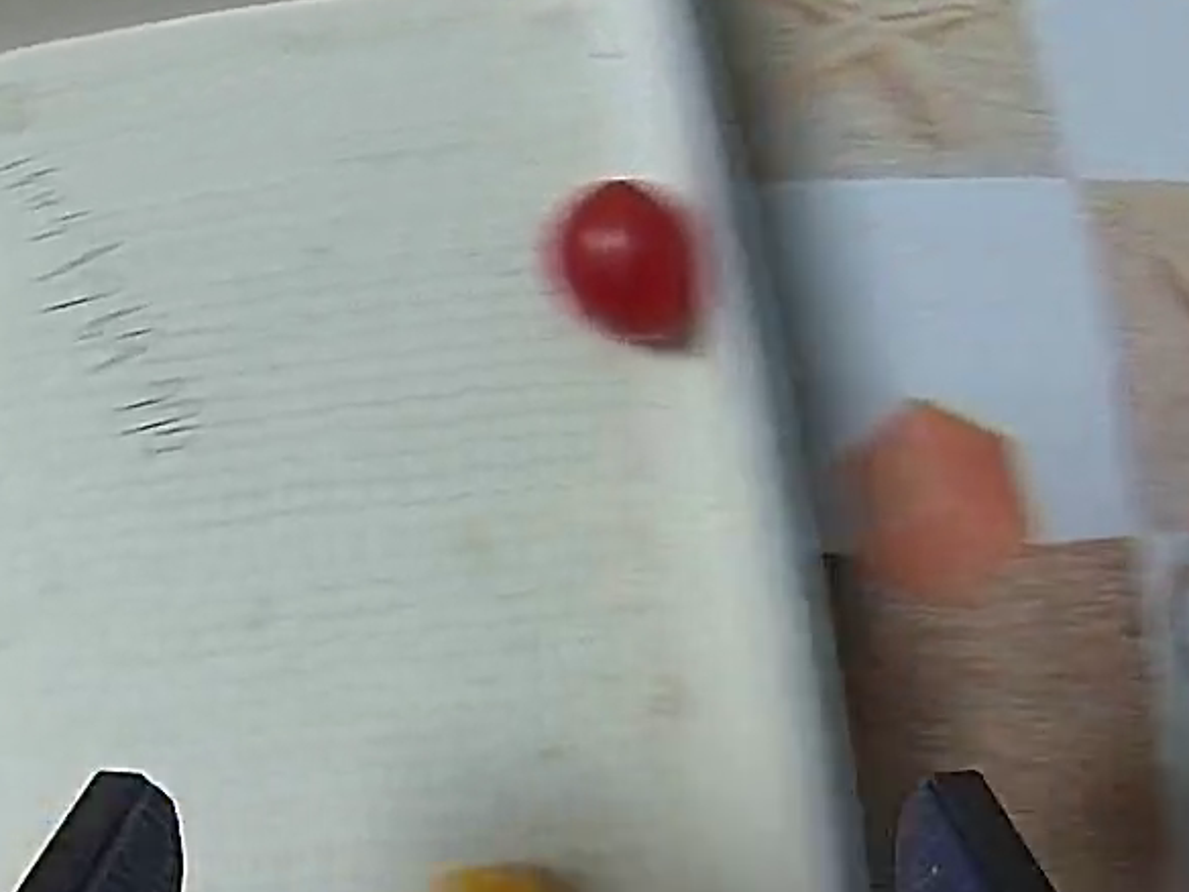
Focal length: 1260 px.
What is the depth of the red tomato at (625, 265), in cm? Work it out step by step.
Real span ≈ 2.4 cm
Edge pixels: (625, 180), (625, 343)
Span in pixels = 343 - 180 = 163 px
Depth = focal length * real span / span in pixels = 1260 * 2.4 / 163 = 18.6 cm
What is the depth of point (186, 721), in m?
0.177
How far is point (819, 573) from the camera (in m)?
0.188
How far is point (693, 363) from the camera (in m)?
0.193
